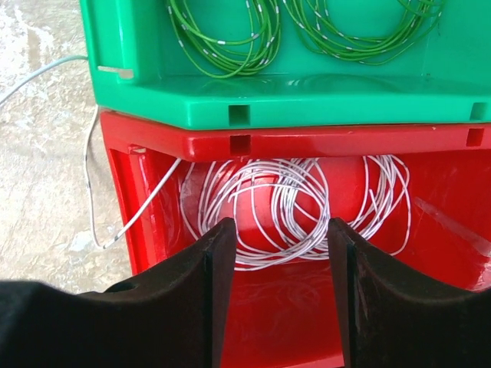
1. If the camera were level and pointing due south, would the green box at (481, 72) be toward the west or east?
west
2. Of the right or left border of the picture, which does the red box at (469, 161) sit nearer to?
right
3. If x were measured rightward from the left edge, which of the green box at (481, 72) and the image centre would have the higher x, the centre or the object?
the object
